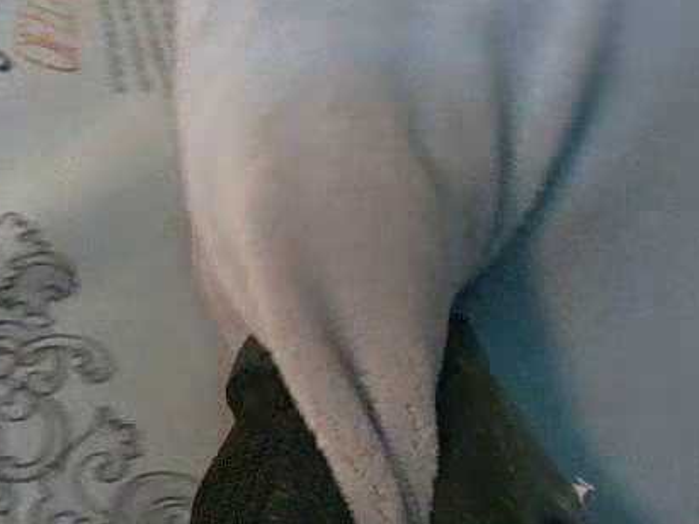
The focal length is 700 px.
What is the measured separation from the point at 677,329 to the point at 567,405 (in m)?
0.022

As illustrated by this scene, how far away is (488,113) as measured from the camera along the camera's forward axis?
9.7 cm

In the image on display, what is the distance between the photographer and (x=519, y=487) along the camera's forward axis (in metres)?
0.063

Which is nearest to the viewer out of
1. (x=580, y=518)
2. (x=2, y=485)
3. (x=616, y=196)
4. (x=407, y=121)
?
(x=580, y=518)

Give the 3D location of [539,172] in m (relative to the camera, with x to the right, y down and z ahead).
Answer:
(0.027, -0.013, 0.103)

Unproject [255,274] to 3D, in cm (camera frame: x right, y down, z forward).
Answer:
(-1.0, 0.1, 7.2)

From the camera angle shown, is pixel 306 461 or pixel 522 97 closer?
pixel 306 461

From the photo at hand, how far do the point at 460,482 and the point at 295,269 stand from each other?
26mm

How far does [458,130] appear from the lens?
91 millimetres

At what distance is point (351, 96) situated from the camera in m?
0.085

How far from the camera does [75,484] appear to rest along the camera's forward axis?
0.751 feet

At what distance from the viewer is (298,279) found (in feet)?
0.234

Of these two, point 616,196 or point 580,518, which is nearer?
point 580,518

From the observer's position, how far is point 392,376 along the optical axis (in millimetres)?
69

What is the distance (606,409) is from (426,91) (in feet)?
0.163

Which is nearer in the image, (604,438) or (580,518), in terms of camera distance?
(580,518)

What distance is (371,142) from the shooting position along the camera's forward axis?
0.269 ft

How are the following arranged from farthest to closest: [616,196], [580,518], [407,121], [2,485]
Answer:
[2,485], [616,196], [407,121], [580,518]

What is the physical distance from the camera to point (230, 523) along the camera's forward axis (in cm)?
6.1

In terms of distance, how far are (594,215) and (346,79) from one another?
0.148 ft

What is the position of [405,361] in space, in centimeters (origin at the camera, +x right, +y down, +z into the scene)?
(0.6, 1.0, 7.0)

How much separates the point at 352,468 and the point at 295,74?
49 millimetres
